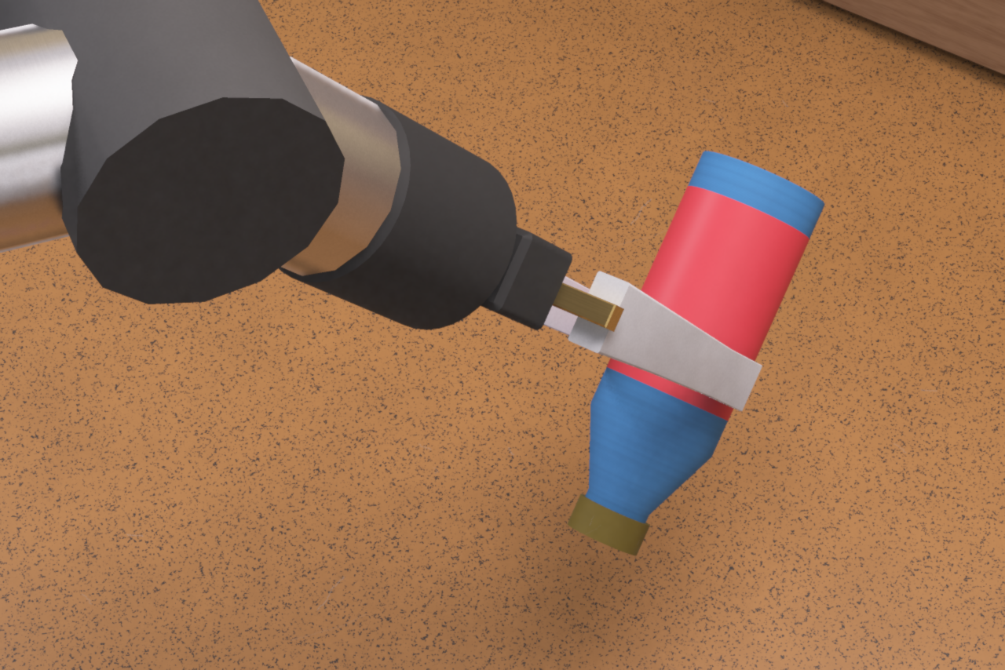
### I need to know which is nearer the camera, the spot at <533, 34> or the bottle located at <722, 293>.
the bottle located at <722, 293>

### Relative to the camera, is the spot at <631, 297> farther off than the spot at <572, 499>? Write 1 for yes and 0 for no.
0

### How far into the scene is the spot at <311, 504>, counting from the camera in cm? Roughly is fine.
93 cm

